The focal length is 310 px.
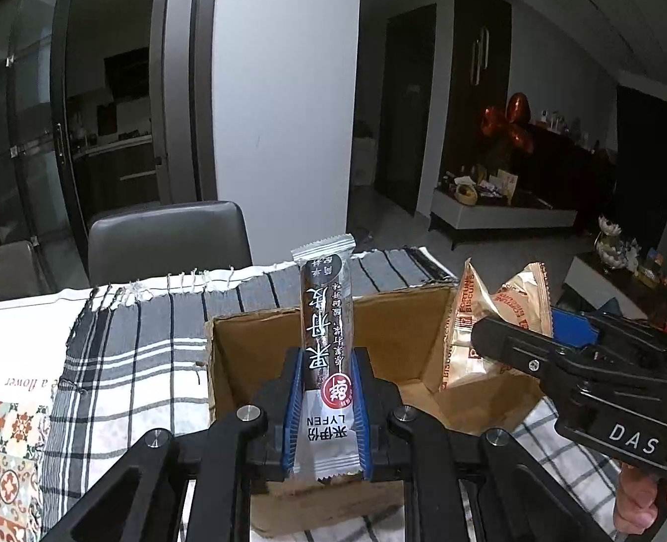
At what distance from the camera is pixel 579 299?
152.4 cm

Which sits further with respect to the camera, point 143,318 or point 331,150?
point 331,150

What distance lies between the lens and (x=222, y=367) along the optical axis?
22.9cm

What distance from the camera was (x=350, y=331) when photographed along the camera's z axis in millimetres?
126

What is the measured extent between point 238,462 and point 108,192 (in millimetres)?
3557

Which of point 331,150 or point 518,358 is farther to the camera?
point 331,150

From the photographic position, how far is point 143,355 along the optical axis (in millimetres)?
363

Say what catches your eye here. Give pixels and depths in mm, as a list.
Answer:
- grey chair [165,239]: 554 mm
- checked cloth [131,338]: 385 mm
- open box [250,348]: 247 mm
- snack bar [326,338]: 120 mm

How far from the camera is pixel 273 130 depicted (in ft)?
3.729

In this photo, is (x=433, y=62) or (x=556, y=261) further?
(x=556, y=261)

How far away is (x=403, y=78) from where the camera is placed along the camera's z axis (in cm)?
256.1

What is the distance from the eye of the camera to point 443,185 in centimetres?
230.5

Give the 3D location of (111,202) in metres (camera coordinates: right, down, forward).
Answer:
(-2.394, -0.760, 2.603)

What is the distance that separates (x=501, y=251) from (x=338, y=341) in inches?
104.02

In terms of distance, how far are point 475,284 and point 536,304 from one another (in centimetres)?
4.2

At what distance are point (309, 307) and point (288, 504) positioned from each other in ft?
0.354

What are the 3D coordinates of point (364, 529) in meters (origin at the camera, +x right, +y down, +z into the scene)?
(0.030, 0.237, 0.205)

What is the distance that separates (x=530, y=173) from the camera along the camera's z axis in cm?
239.7
